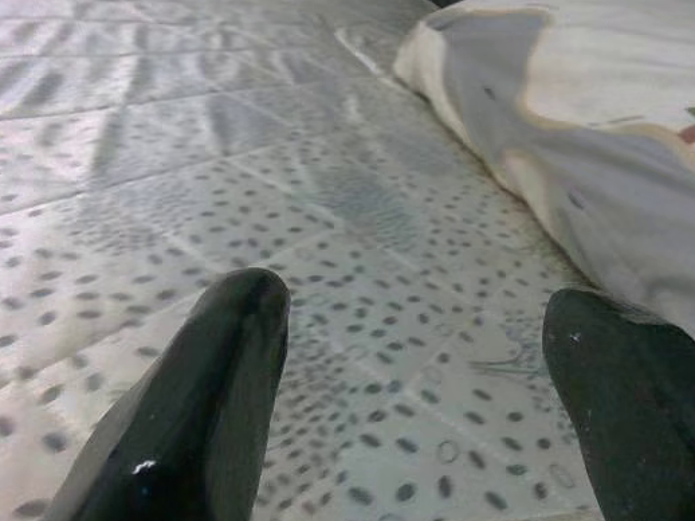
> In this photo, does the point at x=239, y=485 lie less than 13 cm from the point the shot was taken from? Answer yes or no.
Yes
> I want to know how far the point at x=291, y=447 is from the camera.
Roughly 20.2 cm
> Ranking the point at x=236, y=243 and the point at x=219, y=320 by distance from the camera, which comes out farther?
The point at x=236, y=243
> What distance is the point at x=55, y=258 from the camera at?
Roughly 26.3 cm
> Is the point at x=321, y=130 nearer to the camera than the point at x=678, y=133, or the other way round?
The point at x=678, y=133
